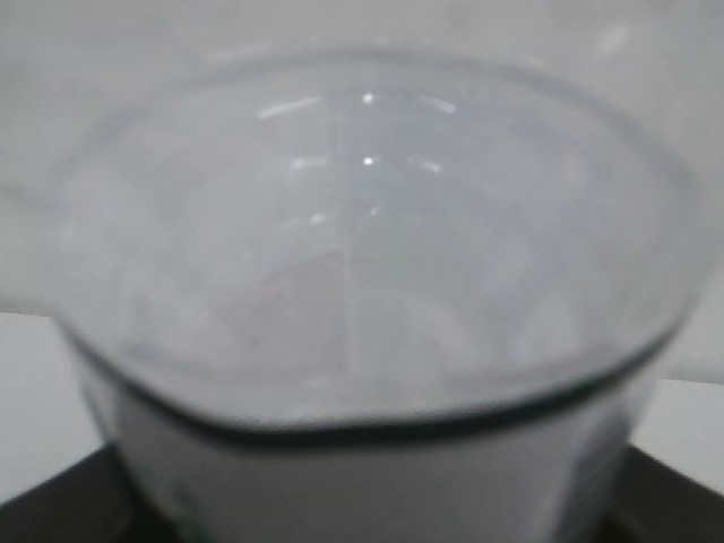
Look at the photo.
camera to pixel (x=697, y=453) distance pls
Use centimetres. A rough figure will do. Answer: 36cm.
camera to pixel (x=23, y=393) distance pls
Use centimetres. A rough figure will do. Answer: 38cm.
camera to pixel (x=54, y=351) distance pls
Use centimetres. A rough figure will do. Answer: 43cm.
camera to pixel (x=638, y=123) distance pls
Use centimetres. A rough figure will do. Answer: 38cm.
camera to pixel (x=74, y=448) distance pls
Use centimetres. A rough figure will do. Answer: 34cm.
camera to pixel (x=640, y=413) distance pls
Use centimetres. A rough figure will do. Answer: 39cm.
